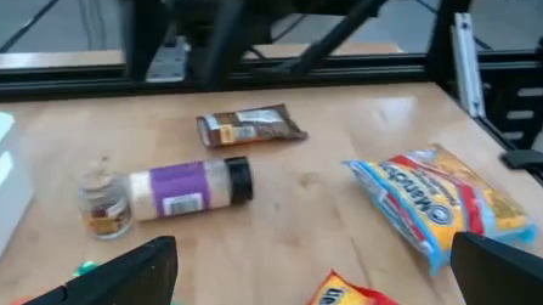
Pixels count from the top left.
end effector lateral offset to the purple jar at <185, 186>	left by 9.2cm
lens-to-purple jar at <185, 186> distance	35.5cm
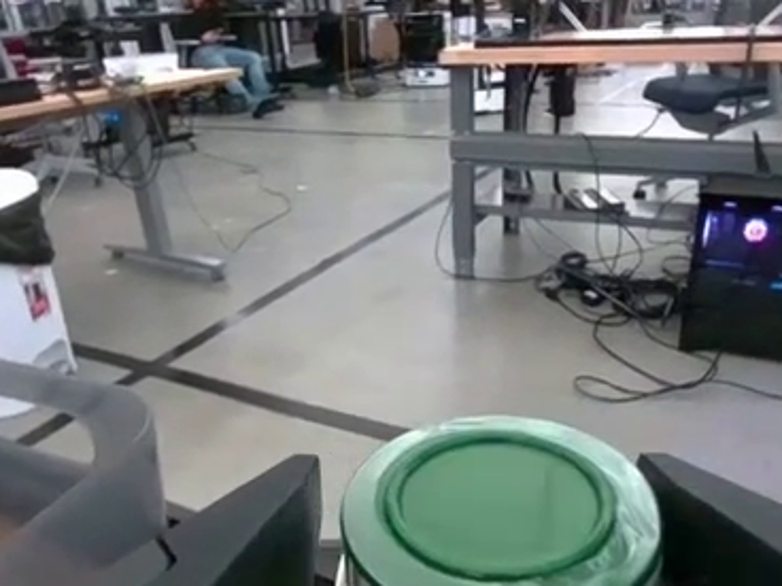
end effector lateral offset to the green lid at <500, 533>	right by 0.1cm
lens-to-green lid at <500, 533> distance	8.6cm
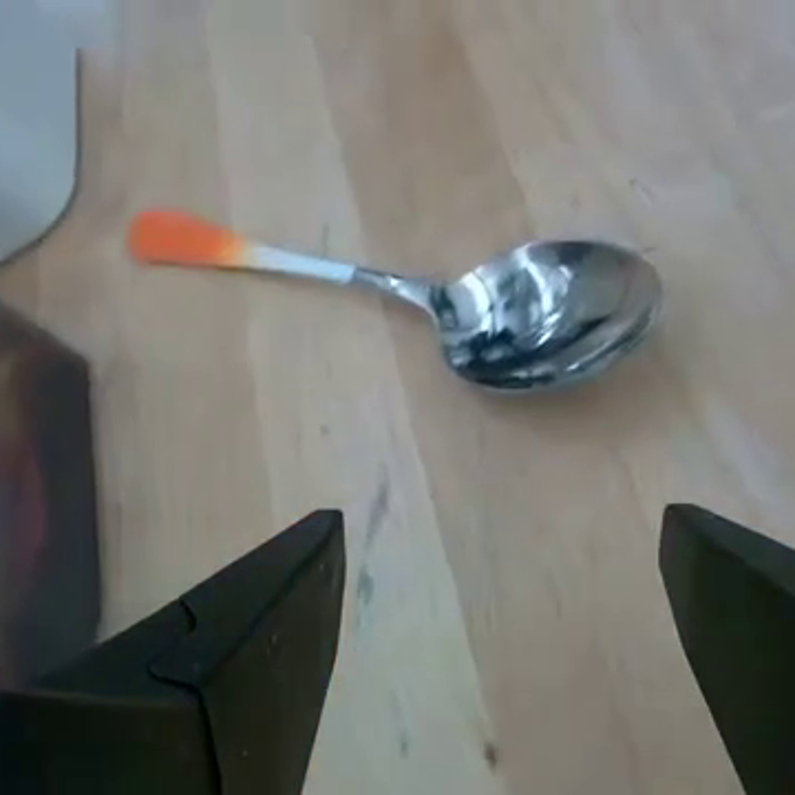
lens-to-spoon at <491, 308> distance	16.6cm
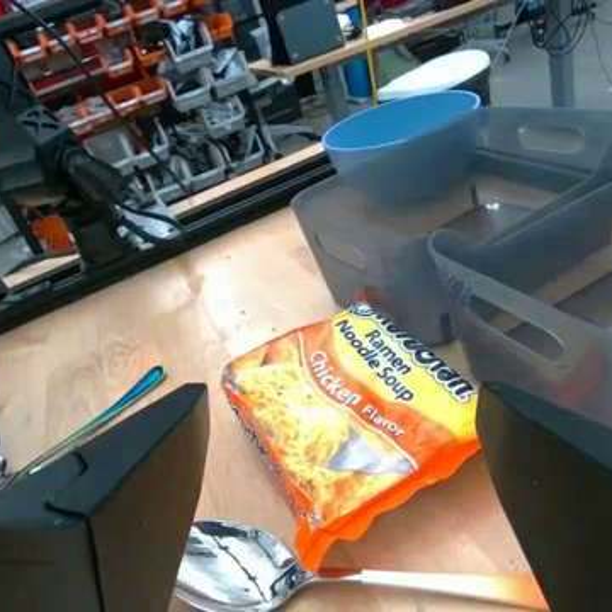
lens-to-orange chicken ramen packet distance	26.2cm
